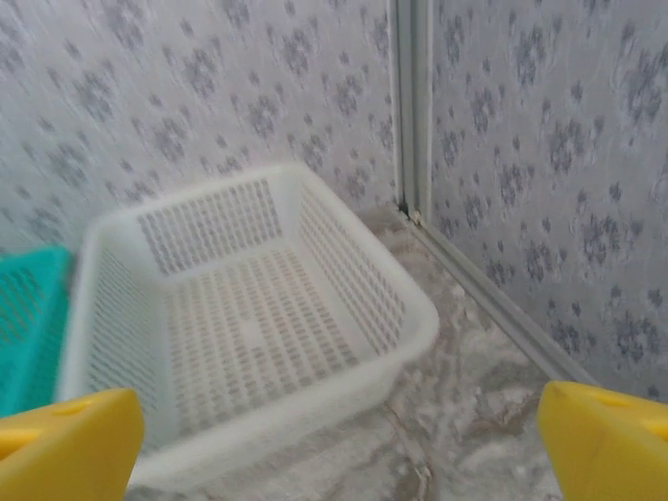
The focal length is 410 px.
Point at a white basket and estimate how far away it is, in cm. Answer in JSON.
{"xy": [245, 314], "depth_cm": 45.9}
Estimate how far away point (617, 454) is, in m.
0.070
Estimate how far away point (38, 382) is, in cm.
31.3
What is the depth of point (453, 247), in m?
0.589
